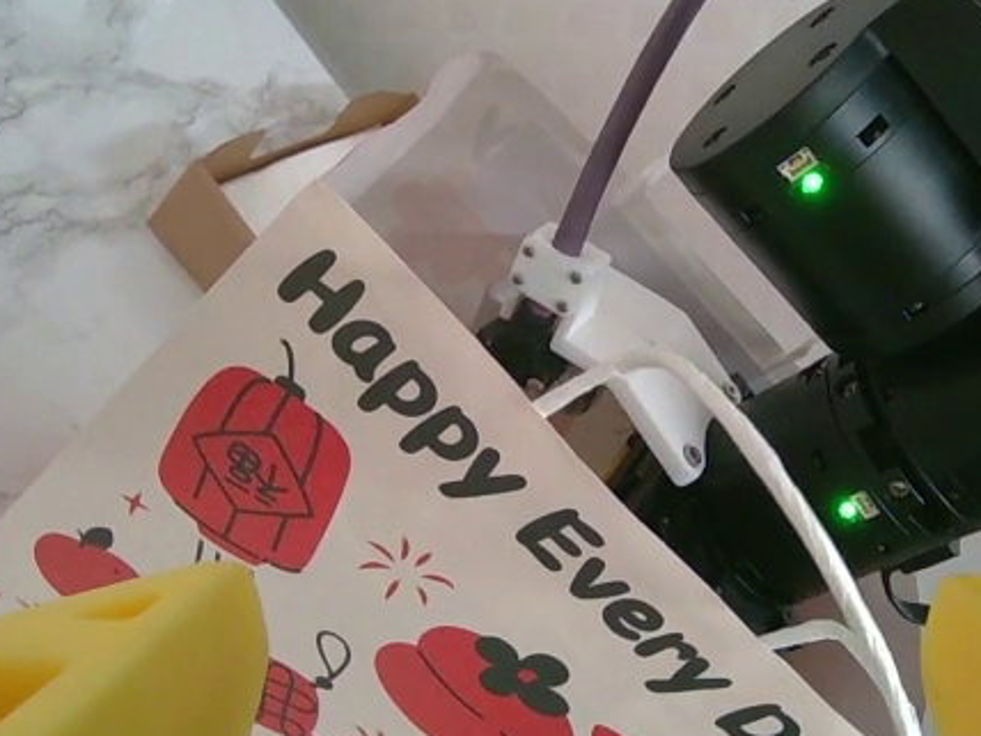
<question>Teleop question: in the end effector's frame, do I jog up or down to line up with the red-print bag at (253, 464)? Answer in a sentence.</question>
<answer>To aim directly at the red-print bag at (253, 464), the end effector must shift, in its own frame, down.</answer>
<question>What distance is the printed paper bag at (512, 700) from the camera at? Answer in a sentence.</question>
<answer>From the lens, the printed paper bag at (512, 700) is about 9.2 inches away.</answer>
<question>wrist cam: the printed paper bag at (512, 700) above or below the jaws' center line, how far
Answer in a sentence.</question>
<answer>In the end effector frame, the vertical misalignment between the approach axis and the printed paper bag at (512, 700) is 4.9 inches down.</answer>
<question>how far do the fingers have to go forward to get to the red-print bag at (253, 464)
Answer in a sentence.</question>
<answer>Only counting the approach direction, the red-print bag at (253, 464) is forward of the fingertip plane by 3.9 inches.</answer>
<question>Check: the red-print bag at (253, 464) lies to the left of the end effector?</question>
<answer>Yes</answer>
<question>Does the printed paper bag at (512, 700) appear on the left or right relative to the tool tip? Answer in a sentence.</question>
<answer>In the photo, the printed paper bag at (512, 700) is found to the left of the gripper.</answer>
